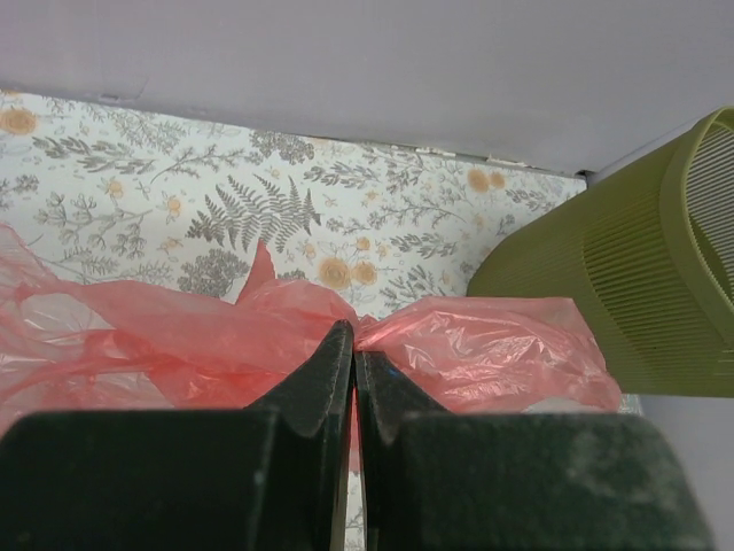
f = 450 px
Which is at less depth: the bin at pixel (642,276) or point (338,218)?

Looks like the bin at pixel (642,276).

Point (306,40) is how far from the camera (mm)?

I'd estimate 446 mm.

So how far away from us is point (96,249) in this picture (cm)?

The depth is 43.5 cm.

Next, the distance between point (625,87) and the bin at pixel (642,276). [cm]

The distance is about 35.9 cm.

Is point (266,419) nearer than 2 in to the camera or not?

yes

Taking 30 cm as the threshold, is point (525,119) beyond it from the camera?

yes

